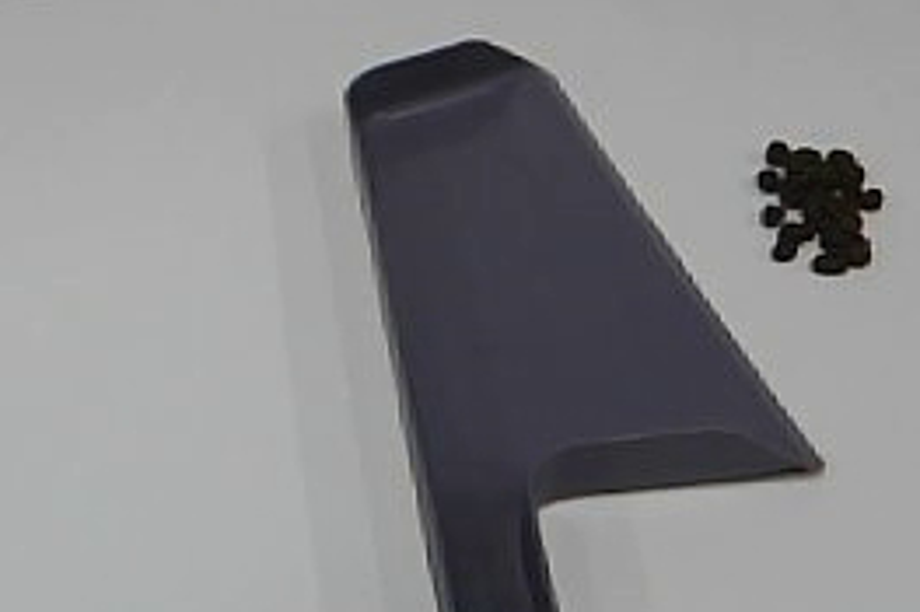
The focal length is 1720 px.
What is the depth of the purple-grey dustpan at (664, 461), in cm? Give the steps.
Physical span: about 11.1 cm
Opposite edges: (421, 506), (803, 436)
Apparent span = sqrt((803 - 421)^2 + (506 - 436)^2) = 388 px
Distance from the camera = focal length * physical span / apparent span = 1720 * 11.1 / 388 = 49.2 cm
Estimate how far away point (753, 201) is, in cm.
56.1
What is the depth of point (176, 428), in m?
0.505
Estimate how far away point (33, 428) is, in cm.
50.8
